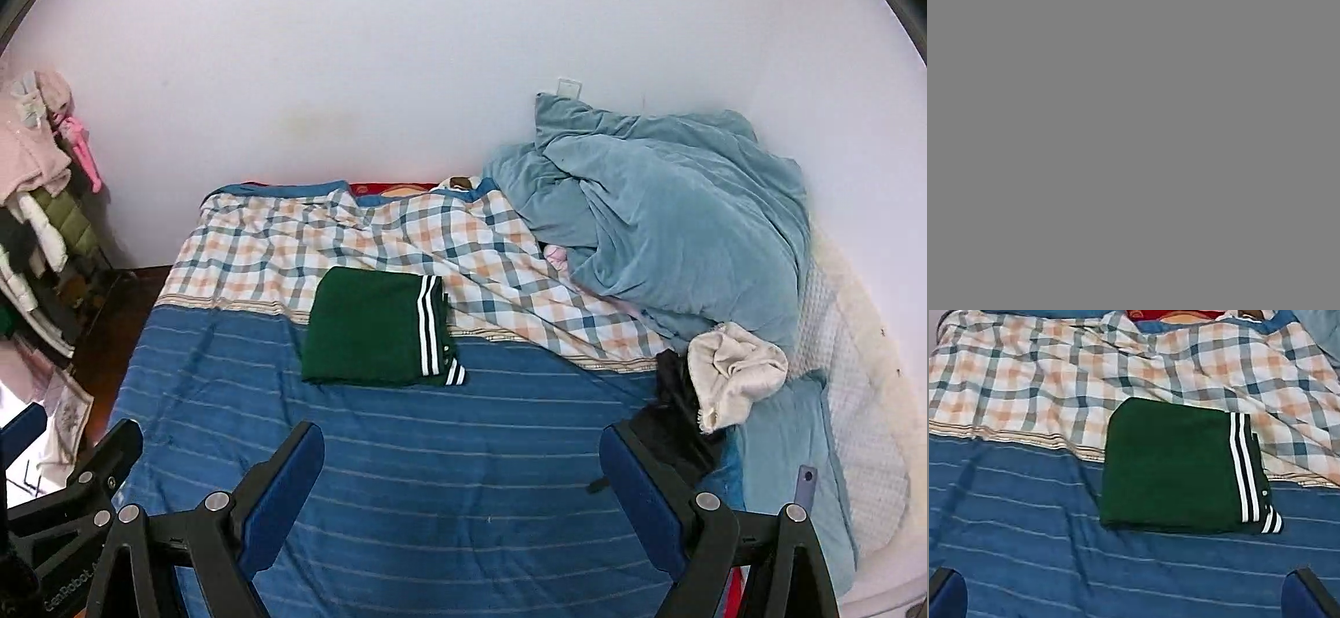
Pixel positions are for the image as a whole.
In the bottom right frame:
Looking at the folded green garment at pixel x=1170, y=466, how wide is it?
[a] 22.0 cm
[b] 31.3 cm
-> b
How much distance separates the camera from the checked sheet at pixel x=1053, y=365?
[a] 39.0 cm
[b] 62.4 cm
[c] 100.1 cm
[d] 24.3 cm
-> c
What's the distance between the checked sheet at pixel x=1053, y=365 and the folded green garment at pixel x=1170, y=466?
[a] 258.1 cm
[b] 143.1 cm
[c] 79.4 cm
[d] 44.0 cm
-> d
